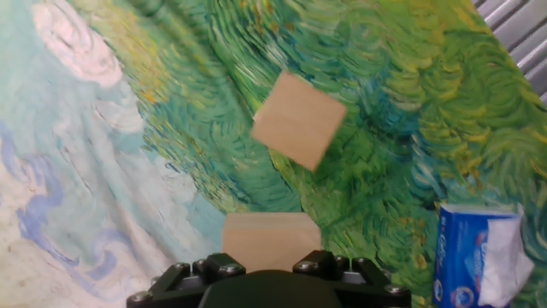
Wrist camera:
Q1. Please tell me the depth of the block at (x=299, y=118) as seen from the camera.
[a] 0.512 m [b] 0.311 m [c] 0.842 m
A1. b

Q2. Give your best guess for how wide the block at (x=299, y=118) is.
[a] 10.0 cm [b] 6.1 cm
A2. b

